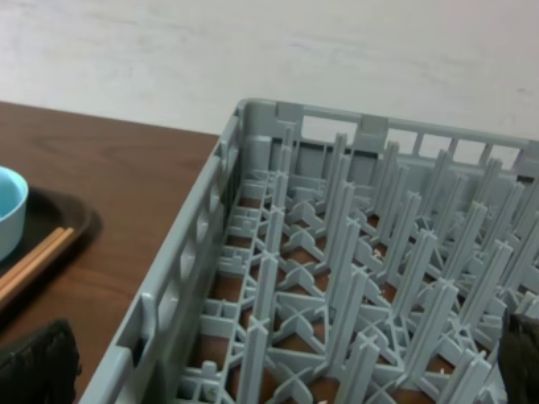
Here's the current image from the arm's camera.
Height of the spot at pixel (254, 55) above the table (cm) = 11.9
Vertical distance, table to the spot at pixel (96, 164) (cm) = 0.0
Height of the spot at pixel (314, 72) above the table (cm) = 11.0
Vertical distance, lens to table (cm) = 24.9
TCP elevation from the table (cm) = 17.1
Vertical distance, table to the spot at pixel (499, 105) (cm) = 10.7
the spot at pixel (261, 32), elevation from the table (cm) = 14.9
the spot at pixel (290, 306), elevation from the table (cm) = 1.8
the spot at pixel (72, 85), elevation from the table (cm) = 4.0
